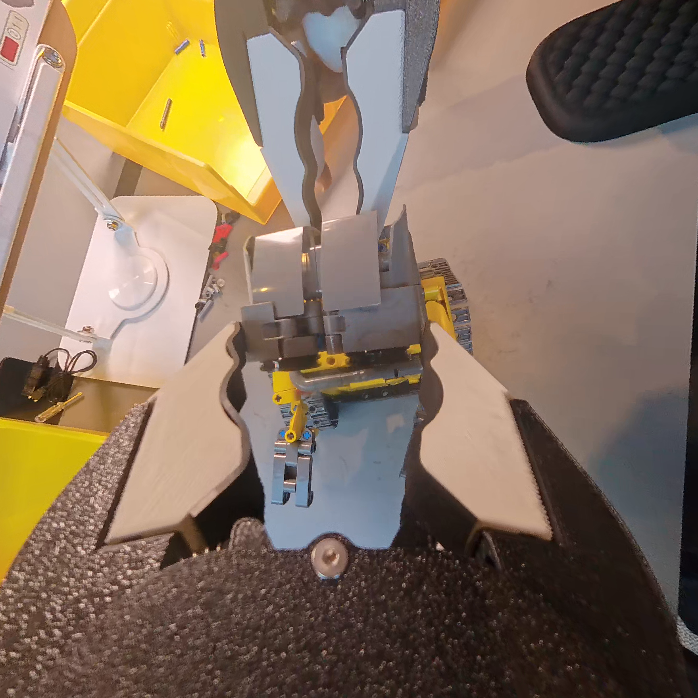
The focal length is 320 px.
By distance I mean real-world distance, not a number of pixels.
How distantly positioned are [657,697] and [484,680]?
24 millimetres

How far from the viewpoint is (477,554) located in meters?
0.064

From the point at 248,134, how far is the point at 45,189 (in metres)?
0.297

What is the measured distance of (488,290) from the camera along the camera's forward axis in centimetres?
29.7

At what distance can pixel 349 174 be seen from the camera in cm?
34.9

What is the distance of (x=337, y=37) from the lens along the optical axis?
155mm

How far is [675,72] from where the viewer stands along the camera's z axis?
28.6 cm

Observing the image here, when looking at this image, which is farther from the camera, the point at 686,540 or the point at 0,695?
the point at 686,540

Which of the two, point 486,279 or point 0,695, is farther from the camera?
point 486,279

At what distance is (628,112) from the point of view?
289mm

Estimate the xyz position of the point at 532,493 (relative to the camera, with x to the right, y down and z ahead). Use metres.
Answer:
(0.038, 0.030, 0.067)

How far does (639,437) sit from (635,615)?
27.3cm

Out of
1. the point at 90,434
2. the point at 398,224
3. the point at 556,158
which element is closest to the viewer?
the point at 398,224

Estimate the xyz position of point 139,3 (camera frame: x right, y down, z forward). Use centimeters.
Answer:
(-24.7, -40.4, 37.6)

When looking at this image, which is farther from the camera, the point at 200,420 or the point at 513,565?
the point at 200,420

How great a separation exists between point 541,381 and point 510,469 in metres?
0.237

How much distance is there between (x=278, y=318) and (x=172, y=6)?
51.7 cm

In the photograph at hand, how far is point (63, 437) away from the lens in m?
0.338

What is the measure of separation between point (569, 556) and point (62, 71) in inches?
14.58

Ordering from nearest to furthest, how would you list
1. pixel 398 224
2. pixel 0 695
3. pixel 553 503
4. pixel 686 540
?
pixel 0 695 → pixel 553 503 → pixel 398 224 → pixel 686 540

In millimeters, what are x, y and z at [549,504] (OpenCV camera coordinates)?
(40, 32, 65)

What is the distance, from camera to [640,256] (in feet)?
0.922

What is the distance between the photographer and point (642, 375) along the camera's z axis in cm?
26.2
